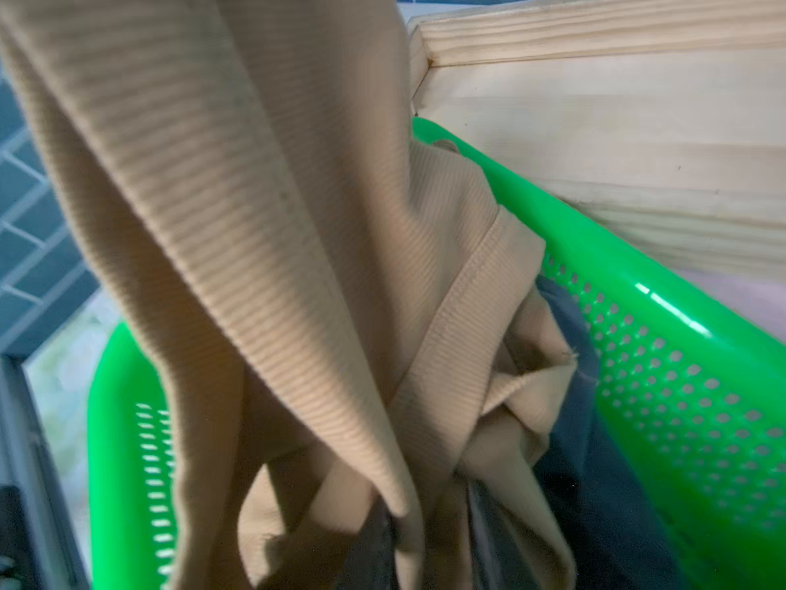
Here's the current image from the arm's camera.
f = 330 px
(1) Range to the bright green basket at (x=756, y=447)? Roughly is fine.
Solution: 13 cm
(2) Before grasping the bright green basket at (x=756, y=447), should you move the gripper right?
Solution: Yes
